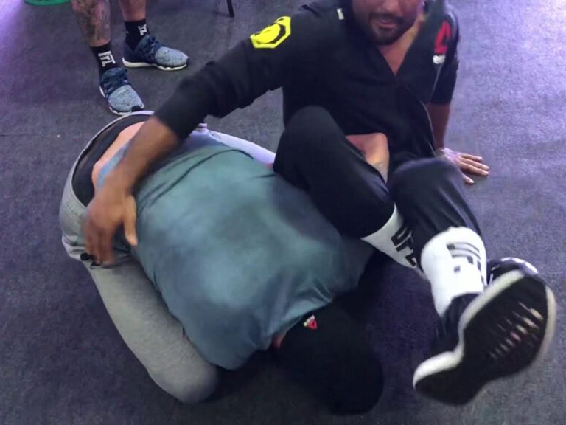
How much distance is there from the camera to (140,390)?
1.08 metres

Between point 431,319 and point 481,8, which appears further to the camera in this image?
point 481,8

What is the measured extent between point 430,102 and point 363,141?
207 mm

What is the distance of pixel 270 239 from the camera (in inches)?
37.7

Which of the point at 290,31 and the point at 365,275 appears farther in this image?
the point at 365,275

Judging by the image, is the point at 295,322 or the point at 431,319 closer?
the point at 295,322

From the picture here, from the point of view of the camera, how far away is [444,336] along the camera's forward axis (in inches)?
33.3

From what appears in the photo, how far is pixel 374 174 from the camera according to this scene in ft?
3.06

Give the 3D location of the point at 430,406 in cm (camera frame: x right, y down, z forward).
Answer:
(25, 33, 101)

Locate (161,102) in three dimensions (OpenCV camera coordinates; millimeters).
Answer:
(-357, -322, 1748)

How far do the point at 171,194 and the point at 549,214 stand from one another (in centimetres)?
84

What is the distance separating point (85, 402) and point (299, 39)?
2.46 ft

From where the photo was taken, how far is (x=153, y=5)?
7.14 ft

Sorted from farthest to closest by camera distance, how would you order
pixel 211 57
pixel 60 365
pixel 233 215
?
pixel 211 57 → pixel 60 365 → pixel 233 215

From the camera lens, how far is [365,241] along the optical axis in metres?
1.01

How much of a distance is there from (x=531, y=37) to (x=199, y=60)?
1052 millimetres

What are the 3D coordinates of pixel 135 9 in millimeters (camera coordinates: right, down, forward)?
(-457, -629, 1838)

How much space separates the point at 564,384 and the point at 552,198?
0.48 m

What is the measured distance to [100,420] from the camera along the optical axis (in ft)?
3.42

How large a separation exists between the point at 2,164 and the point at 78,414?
2.64 ft

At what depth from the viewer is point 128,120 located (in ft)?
3.81

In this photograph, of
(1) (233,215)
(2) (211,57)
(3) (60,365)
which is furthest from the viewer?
(2) (211,57)

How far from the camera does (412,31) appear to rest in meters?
1.07
